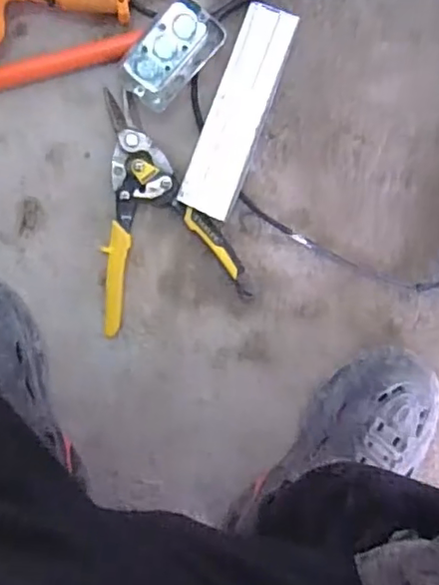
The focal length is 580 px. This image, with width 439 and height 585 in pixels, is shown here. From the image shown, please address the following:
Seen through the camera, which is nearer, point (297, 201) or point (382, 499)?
point (382, 499)

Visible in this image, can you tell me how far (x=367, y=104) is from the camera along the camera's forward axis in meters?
0.57

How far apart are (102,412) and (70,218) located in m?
0.20

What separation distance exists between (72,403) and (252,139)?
322 mm

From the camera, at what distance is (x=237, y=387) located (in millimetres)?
611

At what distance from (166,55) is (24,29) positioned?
0.14 meters

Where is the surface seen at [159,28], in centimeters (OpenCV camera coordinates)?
(-5.8, -25.2, 52.8)

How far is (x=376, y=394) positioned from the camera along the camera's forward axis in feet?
1.90

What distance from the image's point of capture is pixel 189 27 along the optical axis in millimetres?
532

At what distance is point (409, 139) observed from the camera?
1.902ft

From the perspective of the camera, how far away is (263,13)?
53.8 cm

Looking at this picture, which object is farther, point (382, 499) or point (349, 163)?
point (349, 163)

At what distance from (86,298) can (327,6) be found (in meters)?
0.38

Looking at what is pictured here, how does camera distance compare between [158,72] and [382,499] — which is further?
[158,72]

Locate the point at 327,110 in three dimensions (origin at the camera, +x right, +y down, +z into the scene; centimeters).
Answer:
(10.9, -18.3, 56.8)

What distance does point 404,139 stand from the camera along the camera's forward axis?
1.902 feet

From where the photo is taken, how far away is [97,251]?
57.7 centimetres

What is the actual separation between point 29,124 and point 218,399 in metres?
0.34

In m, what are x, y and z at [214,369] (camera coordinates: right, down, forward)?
(-0.006, 0.078, 0.609)

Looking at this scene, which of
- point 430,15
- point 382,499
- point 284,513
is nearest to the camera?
point 382,499

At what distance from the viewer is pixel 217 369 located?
1.997ft

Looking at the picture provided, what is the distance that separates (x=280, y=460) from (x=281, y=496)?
0.09 meters

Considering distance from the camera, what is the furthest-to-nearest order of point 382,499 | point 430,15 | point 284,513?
point 430,15 > point 284,513 > point 382,499
